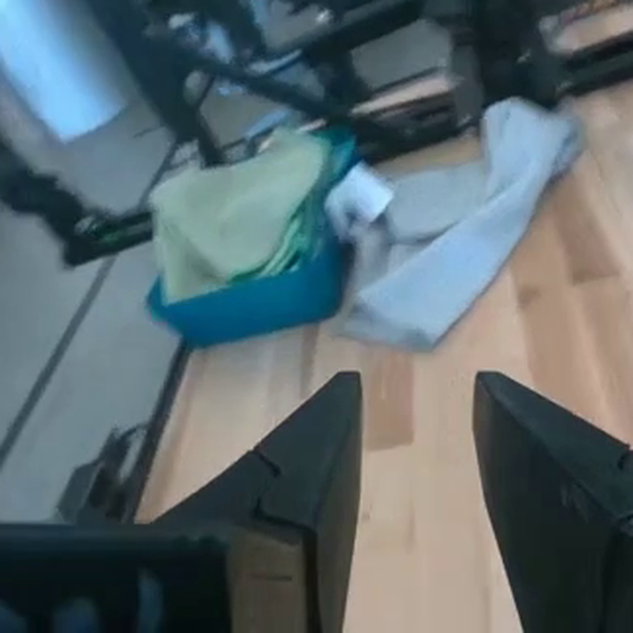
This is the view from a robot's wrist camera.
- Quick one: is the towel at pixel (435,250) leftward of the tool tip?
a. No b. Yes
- a. No
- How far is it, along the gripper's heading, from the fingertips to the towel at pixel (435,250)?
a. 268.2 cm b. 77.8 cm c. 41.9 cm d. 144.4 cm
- c. 41.9 cm
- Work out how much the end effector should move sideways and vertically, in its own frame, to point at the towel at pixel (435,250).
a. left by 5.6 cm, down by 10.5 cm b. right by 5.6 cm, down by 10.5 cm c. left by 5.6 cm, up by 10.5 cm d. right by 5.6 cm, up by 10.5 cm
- b. right by 5.6 cm, down by 10.5 cm
